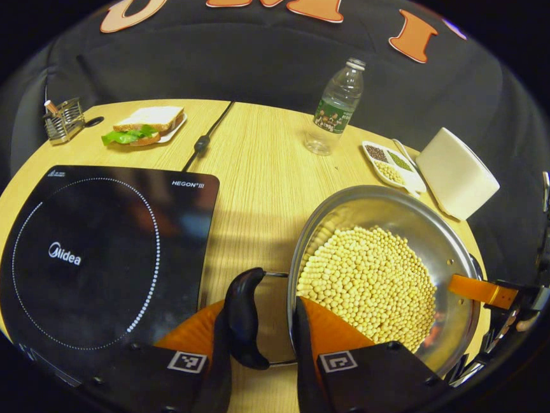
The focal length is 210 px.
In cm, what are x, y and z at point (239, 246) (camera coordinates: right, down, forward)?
(-3.6, 4.5, 19.5)

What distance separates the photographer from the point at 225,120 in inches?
13.72

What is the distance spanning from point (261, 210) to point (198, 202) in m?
0.080

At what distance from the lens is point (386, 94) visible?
40.0 centimetres

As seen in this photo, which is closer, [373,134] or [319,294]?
[319,294]

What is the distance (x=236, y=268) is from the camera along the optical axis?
17.9cm

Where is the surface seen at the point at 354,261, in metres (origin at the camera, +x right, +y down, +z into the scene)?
(0.084, 0.065, 0.196)

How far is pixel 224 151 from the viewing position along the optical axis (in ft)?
0.939

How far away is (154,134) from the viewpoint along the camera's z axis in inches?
9.85

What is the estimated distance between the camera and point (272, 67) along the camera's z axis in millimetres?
370

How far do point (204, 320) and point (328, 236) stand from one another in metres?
0.152

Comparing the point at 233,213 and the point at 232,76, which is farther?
the point at 232,76

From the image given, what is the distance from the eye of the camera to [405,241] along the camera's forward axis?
0.226 m

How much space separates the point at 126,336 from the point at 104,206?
13.1 cm

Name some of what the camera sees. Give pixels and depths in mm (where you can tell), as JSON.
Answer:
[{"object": "small wire holder", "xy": [63, 118]}, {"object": "sandwich", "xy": [144, 124], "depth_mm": 238}, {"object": "black cable", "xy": [204, 142]}]

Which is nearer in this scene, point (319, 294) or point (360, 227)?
point (319, 294)

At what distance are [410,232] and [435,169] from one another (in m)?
0.283

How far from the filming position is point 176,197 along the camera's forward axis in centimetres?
17.1
